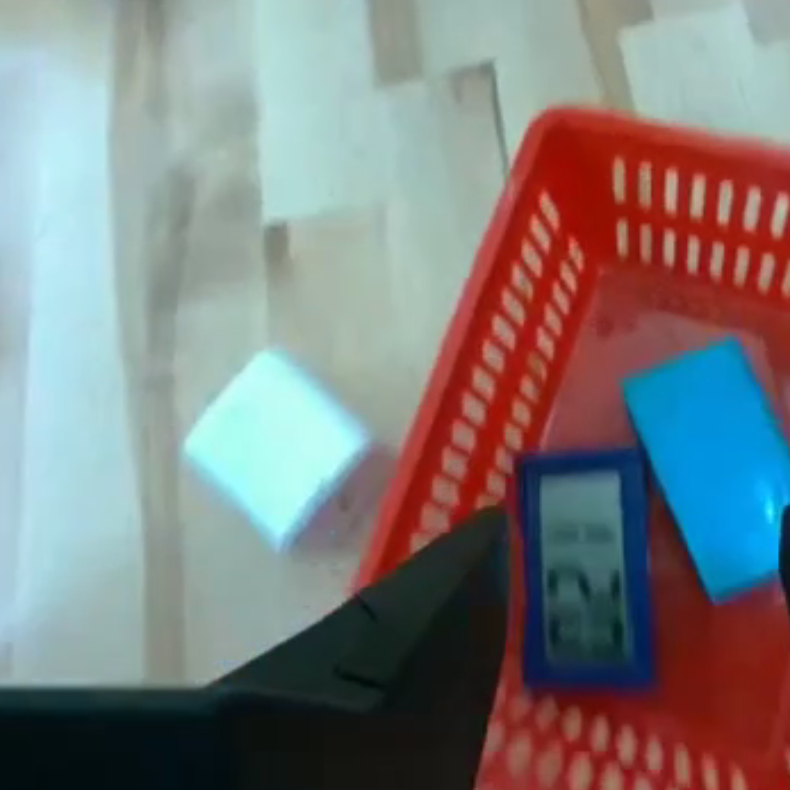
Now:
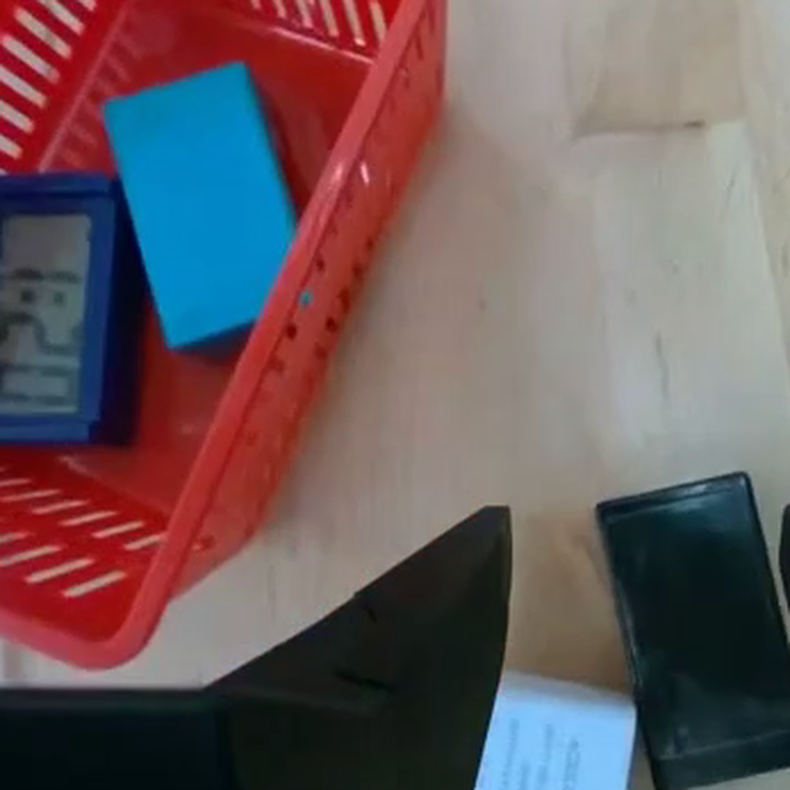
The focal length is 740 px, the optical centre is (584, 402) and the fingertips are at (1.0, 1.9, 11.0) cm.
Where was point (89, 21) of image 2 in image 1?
[573, 304]
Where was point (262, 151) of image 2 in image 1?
[770, 414]
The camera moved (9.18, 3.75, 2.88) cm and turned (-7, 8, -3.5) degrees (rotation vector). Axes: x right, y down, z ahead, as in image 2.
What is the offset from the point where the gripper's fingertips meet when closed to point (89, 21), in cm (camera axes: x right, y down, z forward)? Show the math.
In image 1: (573, 304)
Lens distortion: small
With the camera's turn undone = (573, 304) rotated by (7, -8, 3.5) degrees = (476, 204)
Disparity in x = 476 - 89 = 387 px
Pixels from centre = 476 - 584 = -108 px
Depth = (focal length * move right - pixels from centre * move ahead) / disparity = (740 * 9.18 - (-108) * 2.88) / 387 = (6793.2 - (-311.04)) / 387 = 7104.24 / 387 = 18.4 cm
Right of the camera ~ -12.5 cm
Down from the camera ~ -9.7 cm
From the fingertips = (right, down, depth) - fingertips = (-12.5, -9.7, 18.4) - (1.0, 1.9, 11.0) = (-13.5, -11.6, 7.4) cm
Is that point where the fingertips would close? no
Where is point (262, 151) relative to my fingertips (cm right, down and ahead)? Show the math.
In image 1: (770, 414)
Lens distortion: small
With the camera's turn undone = (770, 414) rotated by (7, -8, 3.5) degrees = (665, 332)
Disparity in x = 665 - 262 = 403 px
Pixels from centre = 665 - 584 = 81 px
Depth = (focal length * move right - pixels from centre * move ahead) / disparity = (740 * 9.18 - 81 * 2.88) / 403 = (6793.2 - 233.28) / 403 = 6559.92 / 403 = 16.3 cm
Right of the camera = (x - centre x) * depth / focal length = (262 - 584) * 16.3 / 740 = -7.1 cm
Down from the camera = (y - centre y) * depth / focal length = (151 - 402) * 16.3 / 740 = -5.5 cm
From the fingertips = (right, down, depth) - fingertips = (-7.1, -5.5, 16.3) - (1.0, 1.9, 11.0) = (-8.1, -7.4, 5.3) cm
Is that point where the fingertips would close? no
